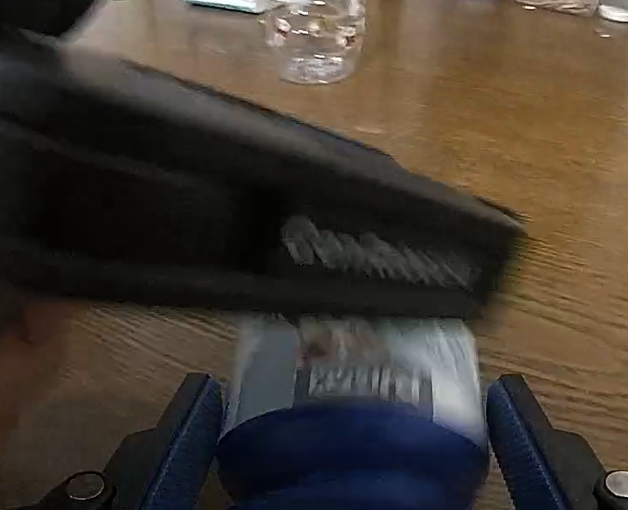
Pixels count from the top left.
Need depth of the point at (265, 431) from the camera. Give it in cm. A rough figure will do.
10 cm
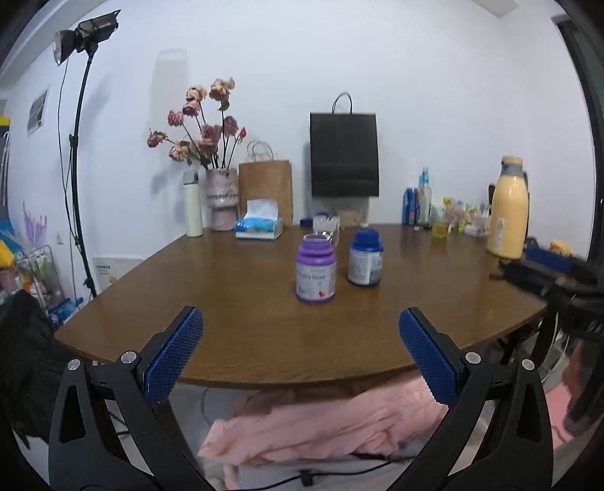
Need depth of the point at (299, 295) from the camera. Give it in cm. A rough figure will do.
36 cm
